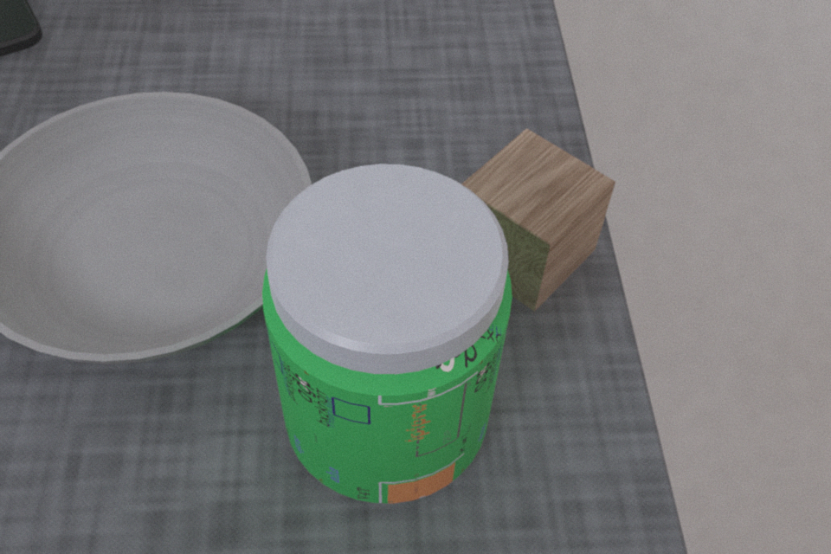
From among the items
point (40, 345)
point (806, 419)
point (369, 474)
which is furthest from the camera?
point (806, 419)

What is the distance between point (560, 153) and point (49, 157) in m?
0.228

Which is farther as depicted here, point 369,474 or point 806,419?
point 806,419

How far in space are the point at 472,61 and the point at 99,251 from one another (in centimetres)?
22.1

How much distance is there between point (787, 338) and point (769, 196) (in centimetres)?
24.9

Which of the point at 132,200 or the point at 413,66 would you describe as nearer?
the point at 132,200

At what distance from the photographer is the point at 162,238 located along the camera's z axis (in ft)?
1.305

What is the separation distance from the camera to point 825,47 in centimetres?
150.3

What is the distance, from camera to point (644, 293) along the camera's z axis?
1.180 meters

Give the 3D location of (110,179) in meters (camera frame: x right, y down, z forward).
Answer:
(-0.142, -0.045, 0.412)

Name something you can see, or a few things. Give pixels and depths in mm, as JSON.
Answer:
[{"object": "jar", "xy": [386, 328], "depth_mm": 250}, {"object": "bowl", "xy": [139, 225], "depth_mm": 402}]

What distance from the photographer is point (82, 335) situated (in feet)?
1.178

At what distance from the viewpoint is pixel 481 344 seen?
0.268 m

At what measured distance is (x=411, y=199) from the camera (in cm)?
28.0

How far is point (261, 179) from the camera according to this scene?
0.404 meters

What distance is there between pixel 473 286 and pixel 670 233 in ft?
3.426

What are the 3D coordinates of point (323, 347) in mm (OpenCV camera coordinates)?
(-26, 20, 254)

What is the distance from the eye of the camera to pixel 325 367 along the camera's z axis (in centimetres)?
26.2
